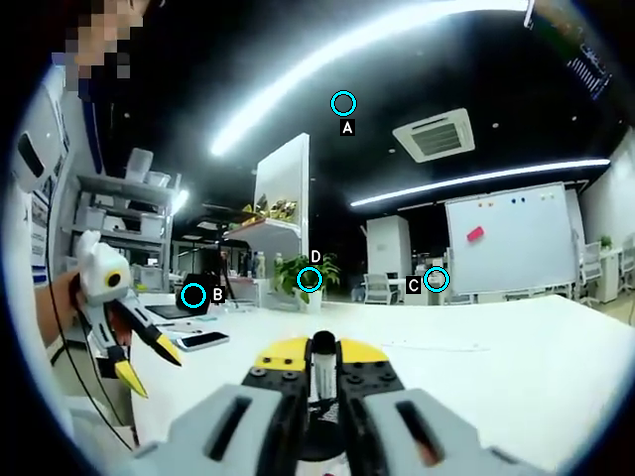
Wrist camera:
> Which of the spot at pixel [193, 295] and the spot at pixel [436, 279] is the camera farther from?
spot at pixel [436, 279]
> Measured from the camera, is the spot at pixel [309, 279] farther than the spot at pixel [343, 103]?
no
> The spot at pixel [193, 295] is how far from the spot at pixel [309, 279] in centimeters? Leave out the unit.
62.2
